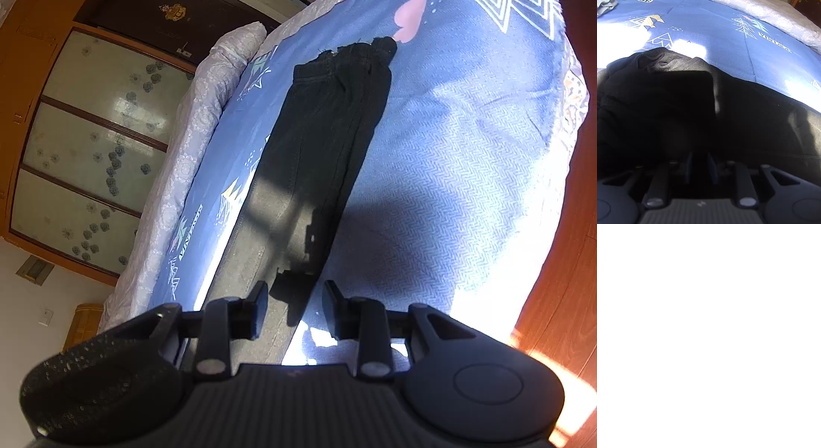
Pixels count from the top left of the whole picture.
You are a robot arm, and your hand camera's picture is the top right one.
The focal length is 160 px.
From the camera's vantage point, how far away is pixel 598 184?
0.191 feet

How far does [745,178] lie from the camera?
76 millimetres

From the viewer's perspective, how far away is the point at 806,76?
0.463 m

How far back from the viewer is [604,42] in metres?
0.234

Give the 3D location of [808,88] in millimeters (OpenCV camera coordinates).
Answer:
(297, -73, 401)

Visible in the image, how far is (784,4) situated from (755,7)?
72.8 centimetres

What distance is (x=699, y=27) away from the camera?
380mm

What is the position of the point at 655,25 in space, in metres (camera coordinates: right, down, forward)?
(-0.126, -0.214, 0.325)

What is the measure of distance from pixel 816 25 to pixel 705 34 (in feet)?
3.479

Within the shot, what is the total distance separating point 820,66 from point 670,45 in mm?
752

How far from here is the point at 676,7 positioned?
449mm

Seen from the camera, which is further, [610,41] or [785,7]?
[785,7]

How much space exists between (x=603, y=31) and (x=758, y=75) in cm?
36.0

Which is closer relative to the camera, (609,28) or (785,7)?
(609,28)

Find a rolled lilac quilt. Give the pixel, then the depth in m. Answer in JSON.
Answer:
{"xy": [760, 7], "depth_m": 0.677}

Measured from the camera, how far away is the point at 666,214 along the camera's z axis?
0.049m

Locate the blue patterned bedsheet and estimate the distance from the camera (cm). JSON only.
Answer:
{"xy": [707, 20], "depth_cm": 43.9}

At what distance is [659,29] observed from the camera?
0.318 meters
